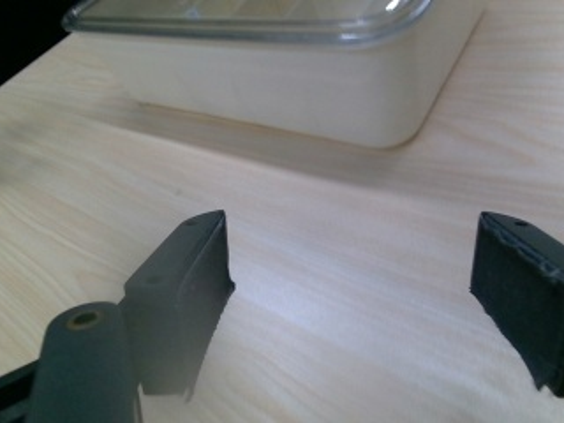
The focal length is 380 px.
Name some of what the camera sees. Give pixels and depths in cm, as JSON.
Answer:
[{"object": "box", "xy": [296, 83], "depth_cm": 21.9}]

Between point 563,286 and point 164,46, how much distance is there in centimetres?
26.2

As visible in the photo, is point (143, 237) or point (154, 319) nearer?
point (154, 319)

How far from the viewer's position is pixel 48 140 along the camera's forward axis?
39.1 centimetres

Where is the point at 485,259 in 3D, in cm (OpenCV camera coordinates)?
(4.9, 1.2, 8.8)

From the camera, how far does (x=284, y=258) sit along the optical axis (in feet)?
0.691

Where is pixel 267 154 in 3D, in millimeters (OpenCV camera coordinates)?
(-10, -40, 268)

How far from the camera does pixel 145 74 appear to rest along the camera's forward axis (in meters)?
0.307

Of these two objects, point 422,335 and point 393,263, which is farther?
point 393,263

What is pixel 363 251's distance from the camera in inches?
7.74

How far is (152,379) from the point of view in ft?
0.239

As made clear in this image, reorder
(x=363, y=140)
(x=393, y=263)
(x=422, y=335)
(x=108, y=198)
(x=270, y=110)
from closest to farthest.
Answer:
(x=422, y=335), (x=393, y=263), (x=363, y=140), (x=270, y=110), (x=108, y=198)

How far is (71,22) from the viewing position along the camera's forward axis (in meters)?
0.310

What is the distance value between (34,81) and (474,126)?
0.520 meters

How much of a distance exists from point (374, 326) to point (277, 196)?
4.04 inches

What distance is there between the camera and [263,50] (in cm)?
20.9

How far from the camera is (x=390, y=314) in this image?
0.564 ft

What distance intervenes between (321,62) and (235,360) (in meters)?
0.153
